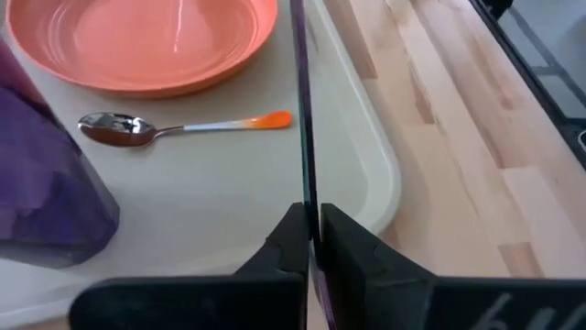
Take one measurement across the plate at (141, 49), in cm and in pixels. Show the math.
Real span ≈ 20.1 cm
Edge pixels: (21, 48), (259, 48)
Span in pixels = 259 - 21 = 238 px
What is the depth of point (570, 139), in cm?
30.9
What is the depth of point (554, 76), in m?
1.701
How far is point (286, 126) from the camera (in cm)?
27.5
